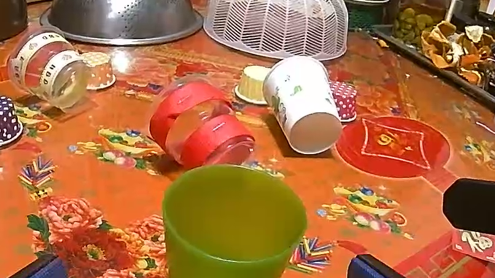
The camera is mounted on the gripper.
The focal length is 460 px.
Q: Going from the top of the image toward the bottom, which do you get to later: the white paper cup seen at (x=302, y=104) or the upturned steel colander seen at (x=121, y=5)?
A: the white paper cup
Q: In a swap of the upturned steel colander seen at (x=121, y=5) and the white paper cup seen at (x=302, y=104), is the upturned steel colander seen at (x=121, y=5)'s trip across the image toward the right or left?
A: right
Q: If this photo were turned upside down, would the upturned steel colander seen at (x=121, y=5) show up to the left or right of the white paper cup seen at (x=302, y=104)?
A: right
